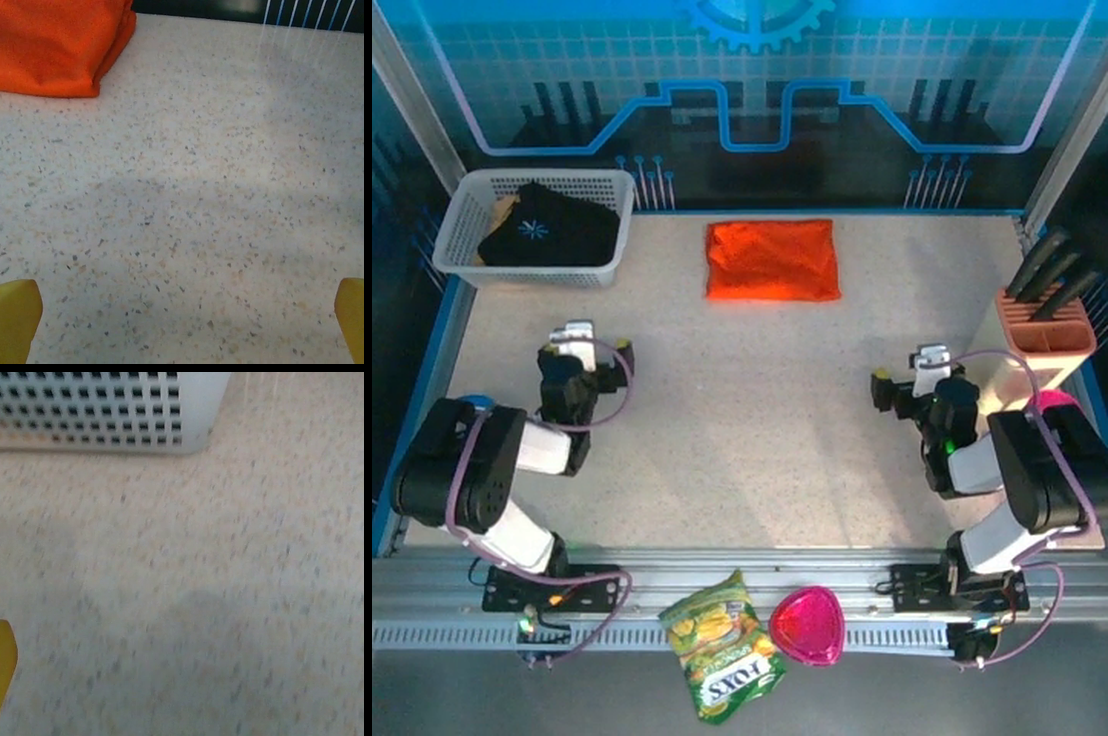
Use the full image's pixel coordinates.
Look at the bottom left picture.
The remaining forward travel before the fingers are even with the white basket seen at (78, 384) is fifteen centimetres.
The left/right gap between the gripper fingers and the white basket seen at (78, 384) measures seven centimetres left.
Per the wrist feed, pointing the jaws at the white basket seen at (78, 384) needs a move up.
